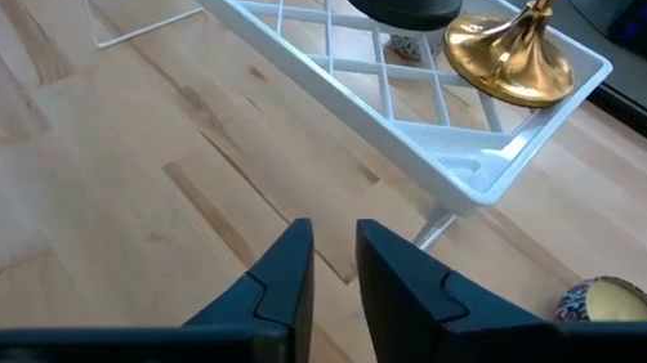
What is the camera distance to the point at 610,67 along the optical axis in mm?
212

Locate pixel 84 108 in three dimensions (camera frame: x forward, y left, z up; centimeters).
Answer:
(32.8, 19.3, 5.9)

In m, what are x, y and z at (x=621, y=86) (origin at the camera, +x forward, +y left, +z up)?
(2.140, -1.485, 0.473)

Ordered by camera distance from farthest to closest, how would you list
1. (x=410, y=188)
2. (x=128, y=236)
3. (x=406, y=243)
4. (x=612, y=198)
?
(x=612, y=198), (x=410, y=188), (x=128, y=236), (x=406, y=243)

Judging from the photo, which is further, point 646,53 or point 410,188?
point 646,53

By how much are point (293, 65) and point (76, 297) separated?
192 mm

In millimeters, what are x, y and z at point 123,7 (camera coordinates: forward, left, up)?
(409, 202, 176)

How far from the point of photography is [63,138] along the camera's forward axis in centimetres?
30.8

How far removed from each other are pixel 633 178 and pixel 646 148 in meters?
0.055

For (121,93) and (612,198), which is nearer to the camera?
(121,93)

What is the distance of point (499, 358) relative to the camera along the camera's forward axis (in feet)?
0.161

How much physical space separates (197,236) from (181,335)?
262 millimetres

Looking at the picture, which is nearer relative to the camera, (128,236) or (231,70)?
(128,236)

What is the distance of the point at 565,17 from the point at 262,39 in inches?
110.84

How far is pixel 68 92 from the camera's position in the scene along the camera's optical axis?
334 mm

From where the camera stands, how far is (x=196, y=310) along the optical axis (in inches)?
10.12

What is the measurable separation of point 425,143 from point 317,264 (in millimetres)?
147

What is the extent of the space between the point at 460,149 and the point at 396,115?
0.227 meters

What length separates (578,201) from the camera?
0.374 meters

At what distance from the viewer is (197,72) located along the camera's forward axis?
1.231 ft

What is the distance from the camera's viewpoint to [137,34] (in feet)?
1.277

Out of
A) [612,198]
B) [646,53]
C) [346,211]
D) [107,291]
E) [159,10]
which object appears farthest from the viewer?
[646,53]

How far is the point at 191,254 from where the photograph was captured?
27.7 cm
